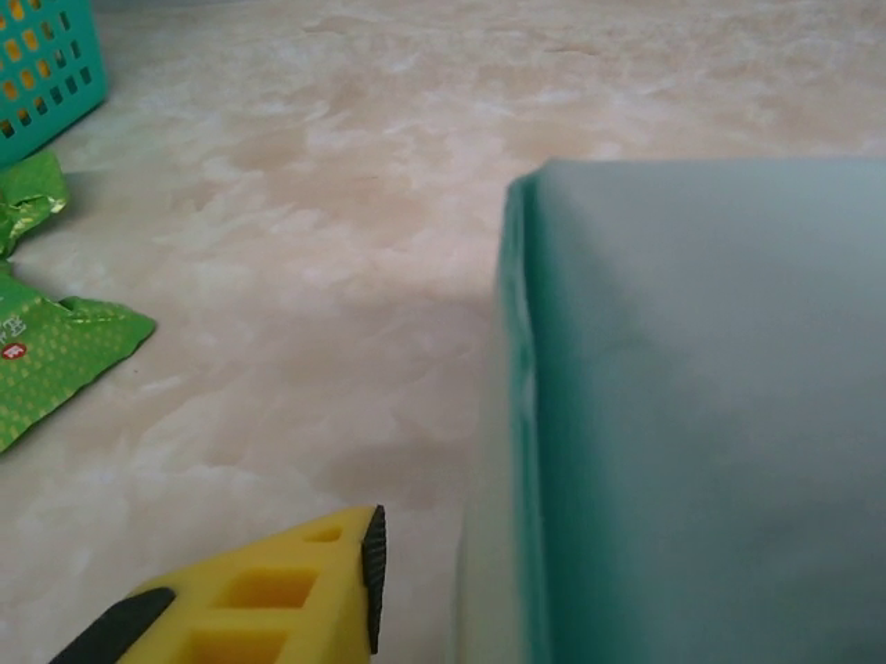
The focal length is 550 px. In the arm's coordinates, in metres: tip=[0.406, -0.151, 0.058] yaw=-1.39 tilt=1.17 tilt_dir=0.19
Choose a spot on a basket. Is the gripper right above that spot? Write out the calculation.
Basket: pixel (50, 56)
Spot straight below the gripper: (444, 606)
Offset right in the image ≈ -0.188 m
Offset up in the image ≈ 0.237 m
Image right, in the arm's axes = (cos(yaw), sin(yaw)) = (cos(-1.39), sin(-1.39)) = (0.180, -0.984)
Image up, in the arm's axes = (-sin(yaw), cos(yaw)) = (0.984, 0.180)
Move = offset right × image right + offset up × image up = -0.188 × (0.180, -0.984) + 0.237 × (0.984, 0.180) = (0.199, 0.228) m
Target = tip + move = (0.406, -0.151) + (0.199, 0.228) = (0.605, 0.077) m
Length of the move = √(0.199² + 0.228²) = 0.303 m
Lined up (within 0.02 m)? 0.303 ≥ 0.02, so no
